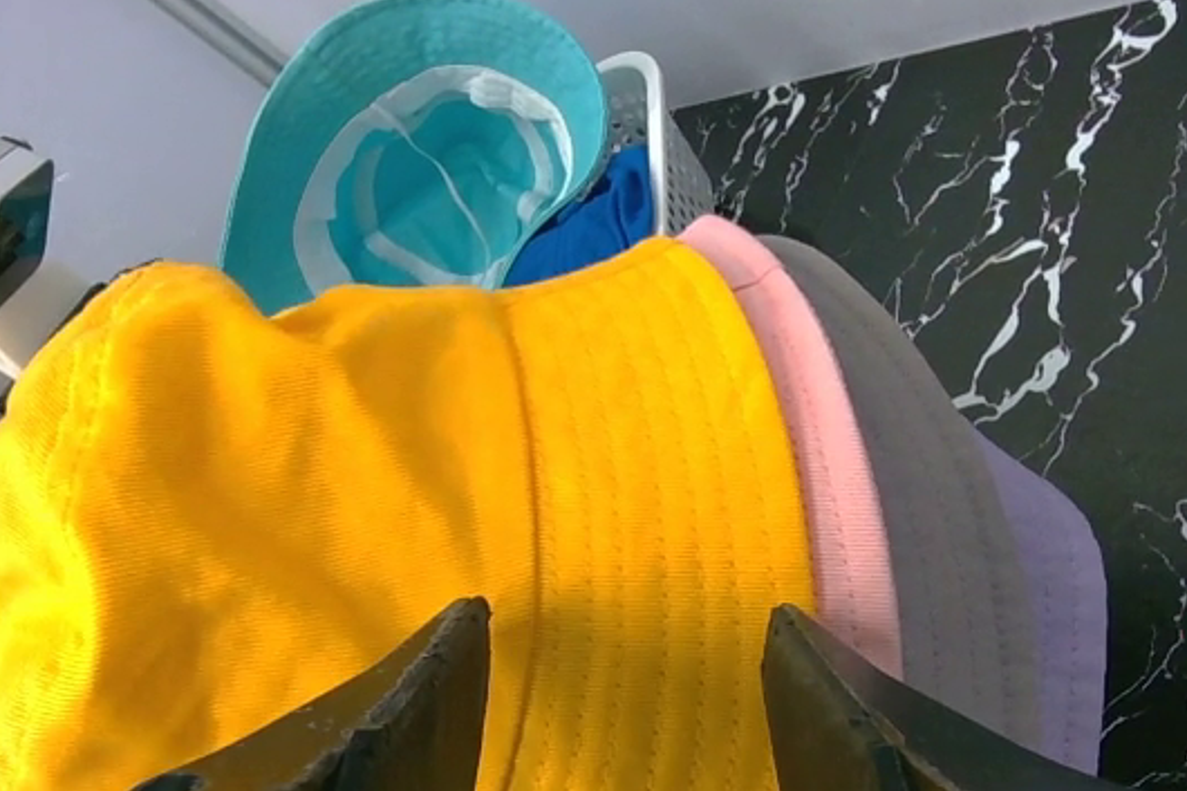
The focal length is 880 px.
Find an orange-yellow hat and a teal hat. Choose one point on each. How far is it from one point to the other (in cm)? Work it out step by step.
Orange-yellow hat: pixel (220, 505), depth ≈ 15.0 cm
Teal hat: pixel (433, 124), depth ≈ 53.4 cm
Offset in the image plane ≈ 23.8 cm
Depth offset = 53.4 − 15.0 = 38.4 cm
Distance = √(offset in the image plane² + depth offset²) = √(23.8² + 38.4²) = 45.2 cm
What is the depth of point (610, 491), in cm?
15.4
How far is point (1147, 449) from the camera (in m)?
0.30
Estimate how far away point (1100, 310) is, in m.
0.34
